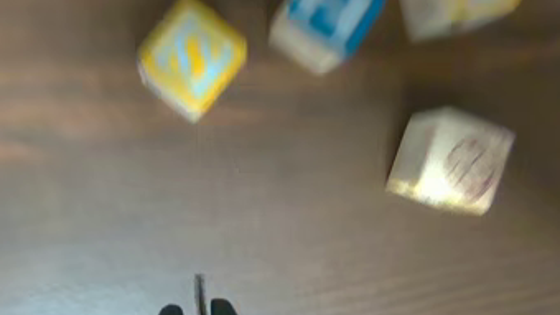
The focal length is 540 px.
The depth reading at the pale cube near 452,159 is nine inches.
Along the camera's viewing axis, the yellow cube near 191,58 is eight inches out.
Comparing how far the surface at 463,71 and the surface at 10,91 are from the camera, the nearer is the surface at 10,91.
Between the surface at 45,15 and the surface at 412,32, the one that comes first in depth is the surface at 45,15.
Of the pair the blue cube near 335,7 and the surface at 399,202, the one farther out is the surface at 399,202.
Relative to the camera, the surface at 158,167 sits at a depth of nine inches.
